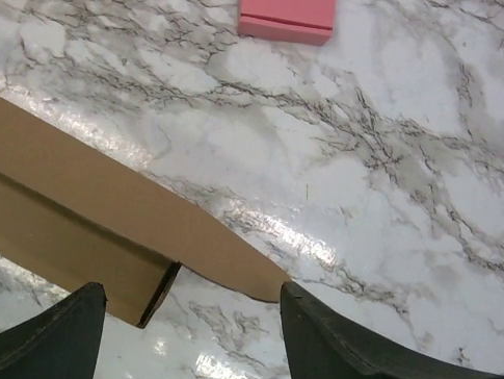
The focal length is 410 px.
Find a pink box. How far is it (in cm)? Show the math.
Pixel: (277, 11)
Edge pixels: (239, 10), (334, 14)
Span in pixels = √((334 - 239)² + (14 - 10)²) = 95 px
Actual span ≈ 8.3 cm
Depth = focal length × actual span / span in pixels = 410 × 8.3 / 95 = 35.8 cm
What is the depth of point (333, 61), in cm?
37.3
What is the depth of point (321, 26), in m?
0.35
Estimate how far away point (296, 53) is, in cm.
37.2
